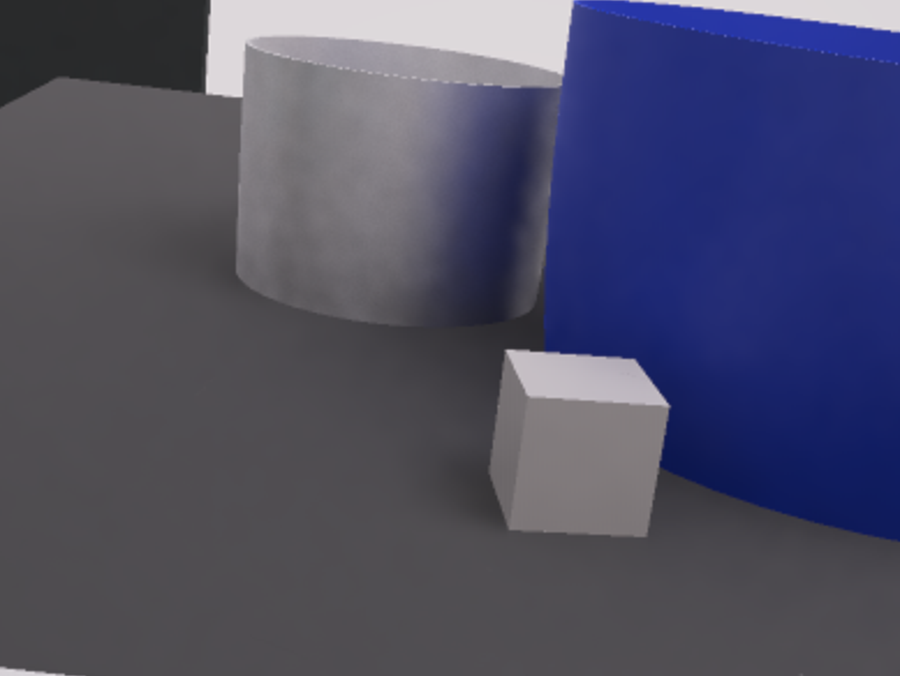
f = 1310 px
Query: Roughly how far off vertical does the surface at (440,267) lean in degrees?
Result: 2 degrees
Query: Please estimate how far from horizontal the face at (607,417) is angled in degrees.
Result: 90 degrees
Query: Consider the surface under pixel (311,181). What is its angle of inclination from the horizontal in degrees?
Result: 88 degrees
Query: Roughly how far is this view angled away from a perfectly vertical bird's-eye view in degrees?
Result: 73 degrees
